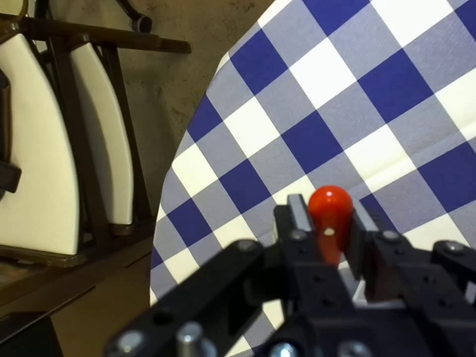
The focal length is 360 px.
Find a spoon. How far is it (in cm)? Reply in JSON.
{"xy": [330, 198], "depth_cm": 15.3}
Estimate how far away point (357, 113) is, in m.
0.308
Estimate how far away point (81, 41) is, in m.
0.916
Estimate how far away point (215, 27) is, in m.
1.293
